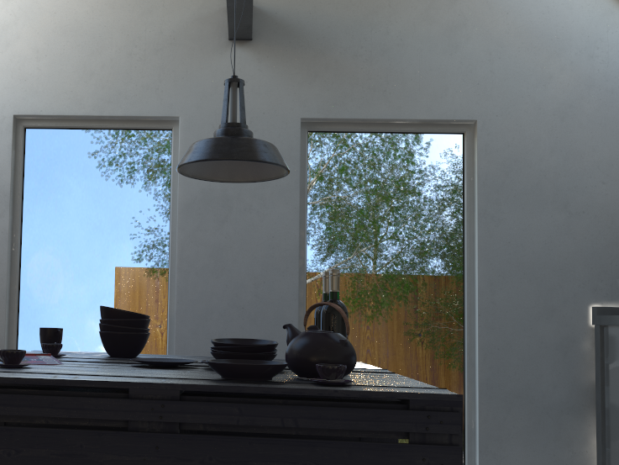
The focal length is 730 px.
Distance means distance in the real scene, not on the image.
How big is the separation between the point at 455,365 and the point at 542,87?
163cm

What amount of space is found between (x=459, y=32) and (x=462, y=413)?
10.0 feet

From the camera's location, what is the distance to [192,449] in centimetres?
176

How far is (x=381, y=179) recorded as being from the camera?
14.3 feet

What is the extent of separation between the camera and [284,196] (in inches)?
166

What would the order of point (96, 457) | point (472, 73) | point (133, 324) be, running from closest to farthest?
1. point (96, 457)
2. point (133, 324)
3. point (472, 73)

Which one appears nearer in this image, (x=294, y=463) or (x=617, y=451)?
(x=294, y=463)

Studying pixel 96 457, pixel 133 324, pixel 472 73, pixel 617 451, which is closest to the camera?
pixel 96 457

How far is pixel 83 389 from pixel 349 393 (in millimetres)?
680

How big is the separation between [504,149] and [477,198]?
31 centimetres

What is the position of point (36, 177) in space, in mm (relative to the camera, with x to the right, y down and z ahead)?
(-1609, -335, 4198)

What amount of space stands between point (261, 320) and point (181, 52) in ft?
5.29

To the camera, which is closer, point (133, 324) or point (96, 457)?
point (96, 457)

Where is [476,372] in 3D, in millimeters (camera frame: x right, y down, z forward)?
(900, 773, 4215)

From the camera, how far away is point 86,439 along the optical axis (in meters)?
1.74

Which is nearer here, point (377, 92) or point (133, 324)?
point (133, 324)

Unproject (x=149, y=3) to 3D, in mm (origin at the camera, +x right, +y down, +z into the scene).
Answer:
(-925, -1338, 4288)

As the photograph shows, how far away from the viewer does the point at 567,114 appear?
4.41 meters

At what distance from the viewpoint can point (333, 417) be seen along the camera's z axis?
5.89ft

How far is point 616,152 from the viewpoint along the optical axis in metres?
4.41

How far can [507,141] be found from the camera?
14.3 ft

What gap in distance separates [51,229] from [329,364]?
2.67 metres

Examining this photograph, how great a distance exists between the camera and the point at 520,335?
4233 mm
